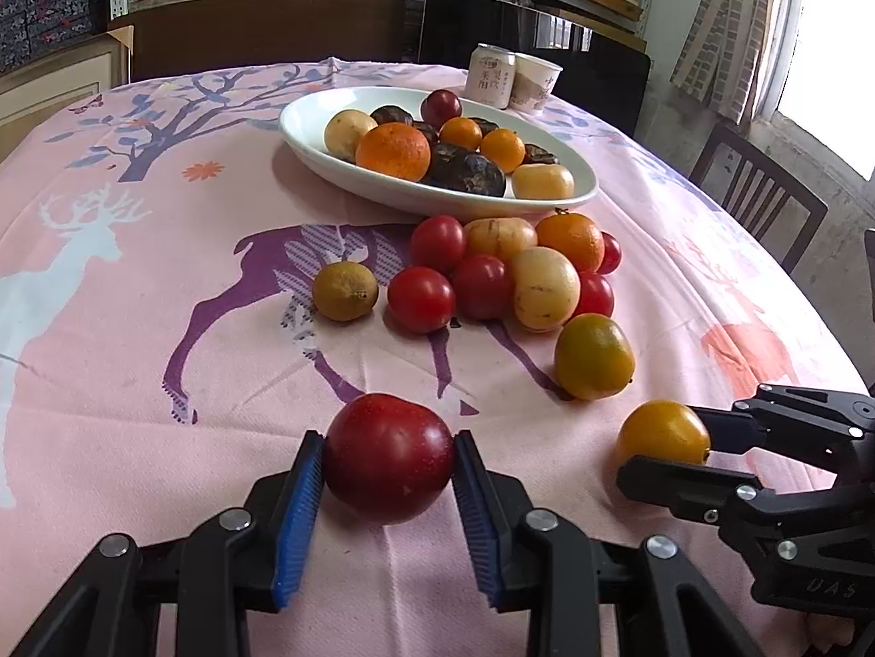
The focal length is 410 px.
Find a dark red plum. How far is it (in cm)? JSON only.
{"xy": [390, 458], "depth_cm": 10.3}
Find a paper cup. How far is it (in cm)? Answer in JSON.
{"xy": [536, 83], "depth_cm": 46.4}
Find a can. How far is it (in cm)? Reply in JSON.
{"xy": [491, 78], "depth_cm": 45.7}
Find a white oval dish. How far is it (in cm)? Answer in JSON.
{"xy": [326, 160], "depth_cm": 21.8}
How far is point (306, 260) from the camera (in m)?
0.214
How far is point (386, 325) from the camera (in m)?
0.188
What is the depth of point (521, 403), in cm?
16.6
